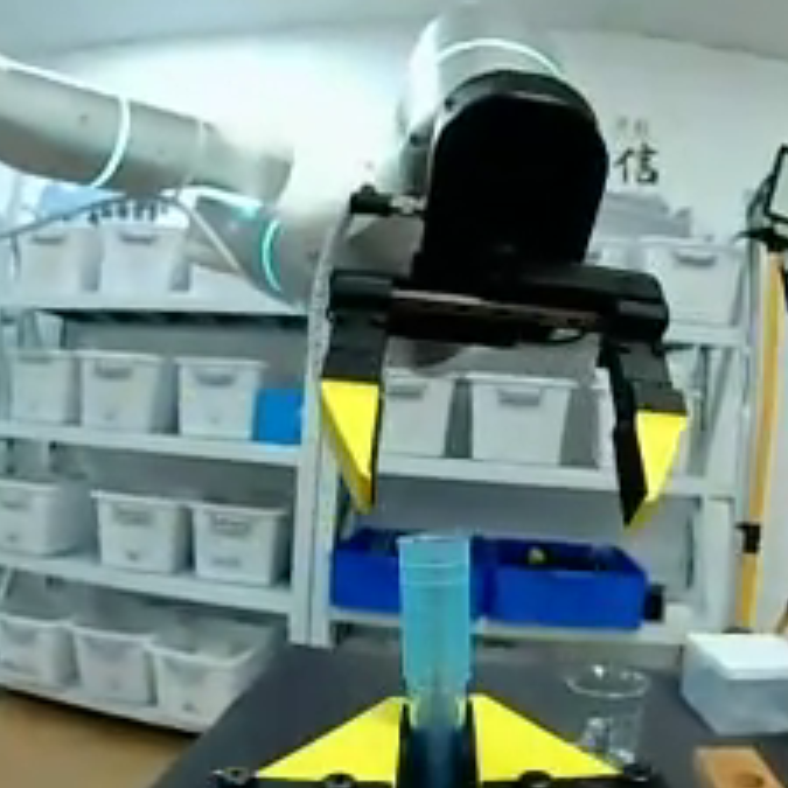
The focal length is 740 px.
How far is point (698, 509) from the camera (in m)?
2.349
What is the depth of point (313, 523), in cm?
200.3
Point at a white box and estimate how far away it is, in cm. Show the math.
Pixel: (516, 408)
Endpoints: (474, 416), (565, 423)
Size in pixels = √((565 - 474)² + (423 - 416)²) = 91 px
Real size ≈ 24.6 cm
Depth = focal length · real size / size in pixels = 740 · 24.6 / 91 = 200.0 cm
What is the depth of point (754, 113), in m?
2.467
